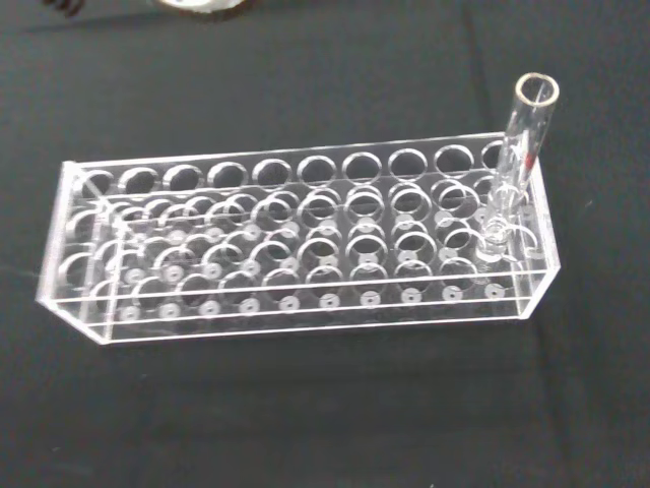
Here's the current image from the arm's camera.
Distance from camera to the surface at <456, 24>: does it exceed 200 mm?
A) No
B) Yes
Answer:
B
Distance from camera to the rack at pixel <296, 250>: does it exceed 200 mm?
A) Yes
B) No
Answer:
A
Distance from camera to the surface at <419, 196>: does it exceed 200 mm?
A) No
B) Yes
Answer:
B
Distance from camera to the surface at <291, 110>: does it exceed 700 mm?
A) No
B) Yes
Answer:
A
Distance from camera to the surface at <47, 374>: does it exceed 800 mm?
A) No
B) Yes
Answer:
A
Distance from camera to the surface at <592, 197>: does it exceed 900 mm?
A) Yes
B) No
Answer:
B
